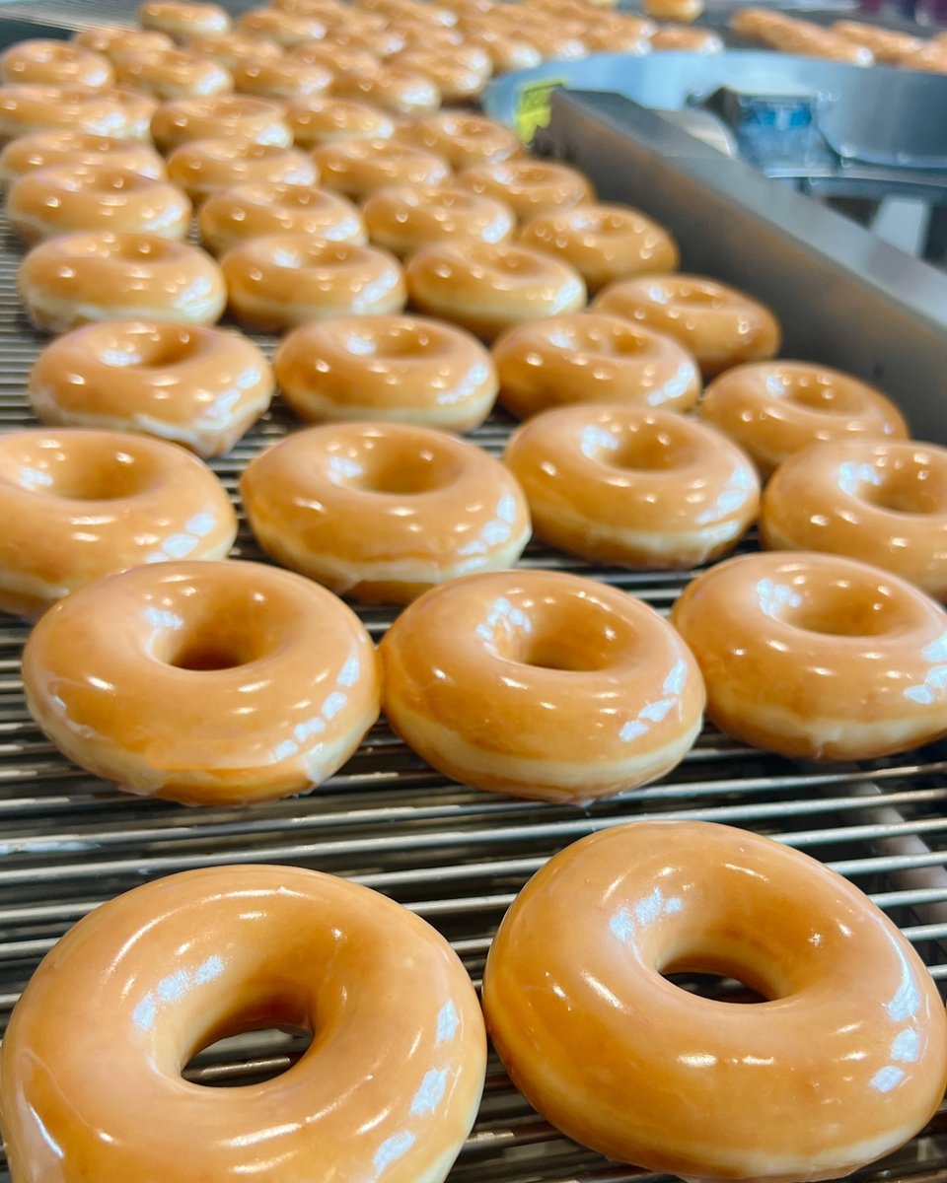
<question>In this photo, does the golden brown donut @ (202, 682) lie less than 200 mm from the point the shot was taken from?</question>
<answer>no</answer>
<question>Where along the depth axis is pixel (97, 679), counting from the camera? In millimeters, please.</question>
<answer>407 mm</answer>
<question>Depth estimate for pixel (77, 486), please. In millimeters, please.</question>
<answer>497 mm</answer>
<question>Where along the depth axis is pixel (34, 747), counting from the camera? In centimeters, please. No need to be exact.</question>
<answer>42 cm</answer>
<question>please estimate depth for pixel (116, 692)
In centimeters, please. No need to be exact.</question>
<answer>40 cm</answer>
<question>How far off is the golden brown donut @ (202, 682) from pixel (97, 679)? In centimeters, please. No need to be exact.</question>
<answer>3 cm</answer>
